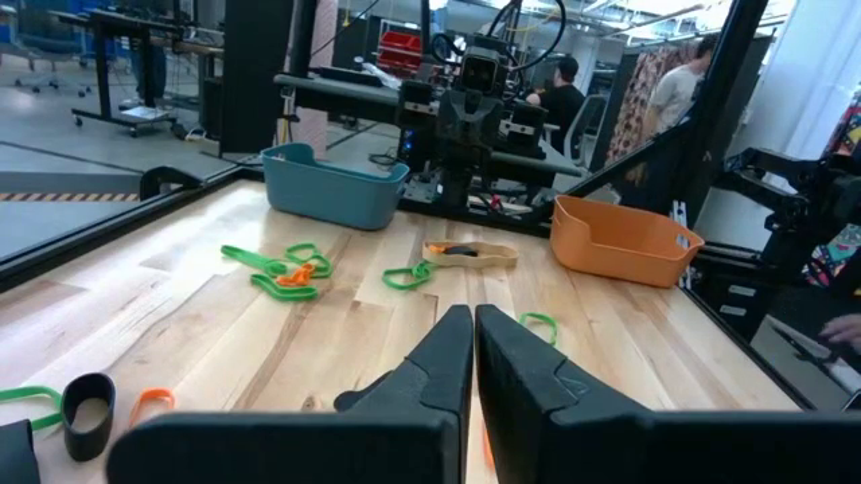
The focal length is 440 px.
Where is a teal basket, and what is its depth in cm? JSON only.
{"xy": [345, 196], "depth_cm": 60.4}
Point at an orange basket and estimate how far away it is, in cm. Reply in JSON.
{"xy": [626, 253], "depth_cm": 61.2}
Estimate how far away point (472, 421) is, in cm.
32.3
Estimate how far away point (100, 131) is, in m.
3.842
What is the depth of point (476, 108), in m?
0.546
